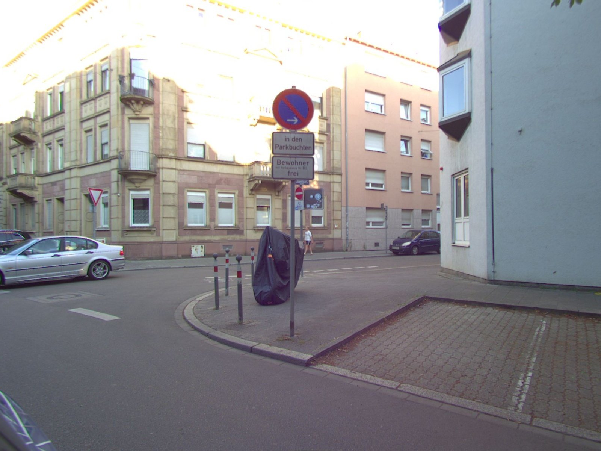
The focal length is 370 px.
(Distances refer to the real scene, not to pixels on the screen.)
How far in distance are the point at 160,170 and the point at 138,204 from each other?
4721 mm

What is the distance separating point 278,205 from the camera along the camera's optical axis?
22.6 m

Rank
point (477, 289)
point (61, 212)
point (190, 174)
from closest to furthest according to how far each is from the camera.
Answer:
point (477, 289) < point (190, 174) < point (61, 212)

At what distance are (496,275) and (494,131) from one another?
3390mm

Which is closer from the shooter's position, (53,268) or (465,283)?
(465,283)

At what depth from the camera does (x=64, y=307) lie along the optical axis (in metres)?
7.66

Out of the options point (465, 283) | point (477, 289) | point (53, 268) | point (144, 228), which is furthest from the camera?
point (144, 228)

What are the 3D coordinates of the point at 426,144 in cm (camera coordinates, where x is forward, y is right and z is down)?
(2999, 1017, -639)

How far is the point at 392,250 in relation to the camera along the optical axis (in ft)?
79.5

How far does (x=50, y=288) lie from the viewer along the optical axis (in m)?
10.3

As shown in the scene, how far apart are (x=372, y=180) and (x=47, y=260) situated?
20726 millimetres

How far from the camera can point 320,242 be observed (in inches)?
951

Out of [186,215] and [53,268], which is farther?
[186,215]

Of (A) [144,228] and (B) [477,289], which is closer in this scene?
(B) [477,289]

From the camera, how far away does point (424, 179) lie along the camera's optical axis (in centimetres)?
3045

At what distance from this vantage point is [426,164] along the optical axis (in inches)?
1164

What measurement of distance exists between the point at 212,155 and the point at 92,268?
10.4 metres

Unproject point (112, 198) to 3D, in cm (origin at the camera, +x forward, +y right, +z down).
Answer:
(1948, -965, -137)

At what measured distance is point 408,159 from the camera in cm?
2850

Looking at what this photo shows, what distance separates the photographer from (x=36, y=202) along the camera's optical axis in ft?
83.1

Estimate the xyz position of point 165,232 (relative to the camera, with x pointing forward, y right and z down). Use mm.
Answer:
(19213, -6842, 315)

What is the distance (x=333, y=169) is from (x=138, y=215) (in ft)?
67.3

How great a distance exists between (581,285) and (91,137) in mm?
23217
